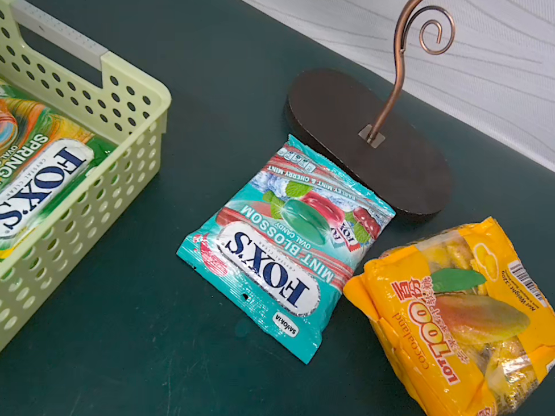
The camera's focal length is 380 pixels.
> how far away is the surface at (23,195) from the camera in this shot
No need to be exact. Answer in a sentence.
The surface at (23,195) sits about 30 centimetres away.
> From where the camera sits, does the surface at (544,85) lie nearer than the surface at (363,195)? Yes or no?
No.
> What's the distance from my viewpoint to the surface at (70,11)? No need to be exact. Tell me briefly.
Approximately 45 centimetres.
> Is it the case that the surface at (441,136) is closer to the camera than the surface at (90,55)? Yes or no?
No.
